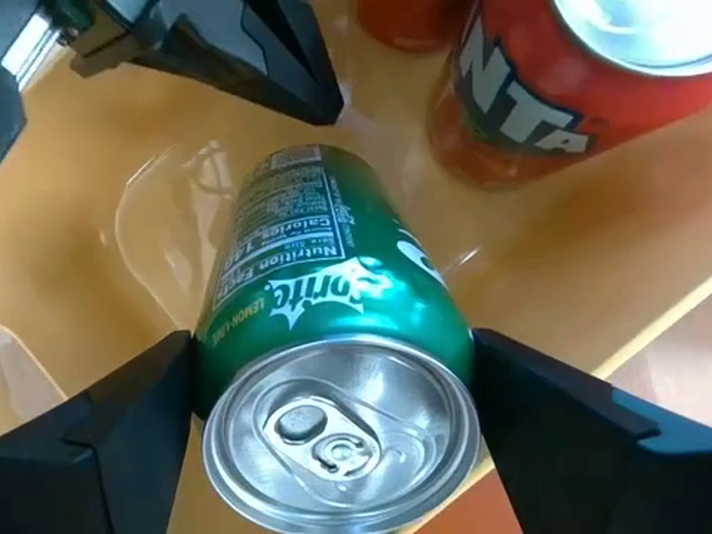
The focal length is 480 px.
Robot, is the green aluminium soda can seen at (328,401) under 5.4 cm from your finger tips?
yep
